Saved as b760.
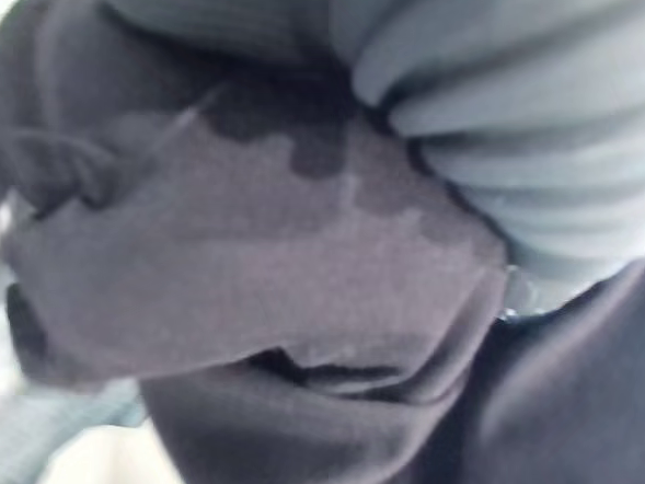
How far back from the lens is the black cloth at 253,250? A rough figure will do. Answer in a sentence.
The black cloth at 253,250 has a depth from the camera of 74 mm.

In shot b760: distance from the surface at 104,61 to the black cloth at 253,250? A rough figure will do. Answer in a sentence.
The vector from the surface at 104,61 to the black cloth at 253,250 has a length of 55 mm.

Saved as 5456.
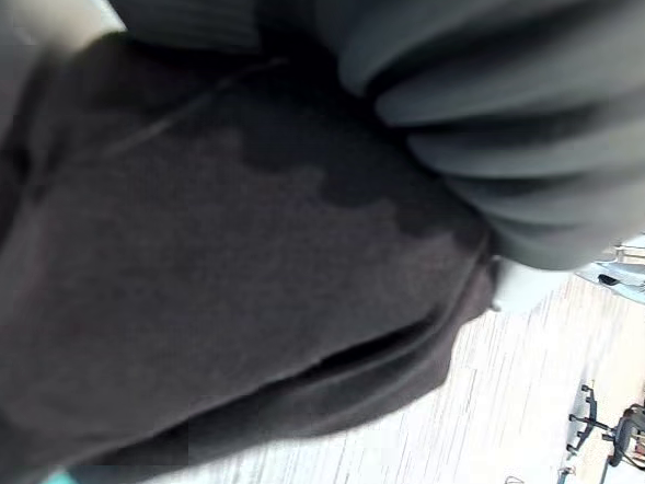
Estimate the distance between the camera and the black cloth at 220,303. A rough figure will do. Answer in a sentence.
The distance from the camera to the black cloth at 220,303 is 64 mm.

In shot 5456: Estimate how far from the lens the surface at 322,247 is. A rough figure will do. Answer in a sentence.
The surface at 322,247 sits 70 mm from the camera.

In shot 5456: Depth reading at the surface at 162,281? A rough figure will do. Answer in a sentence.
Along the camera's viewing axis, the surface at 162,281 is 62 mm out.

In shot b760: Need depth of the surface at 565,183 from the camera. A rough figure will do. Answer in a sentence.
In camera coordinates, the surface at 565,183 has a depth of 66 mm.

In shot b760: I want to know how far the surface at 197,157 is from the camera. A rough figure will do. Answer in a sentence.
The surface at 197,157 has a depth from the camera of 76 mm.

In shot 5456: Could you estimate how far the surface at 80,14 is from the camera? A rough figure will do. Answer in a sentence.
In camera coordinates, the surface at 80,14 has a depth of 75 mm.

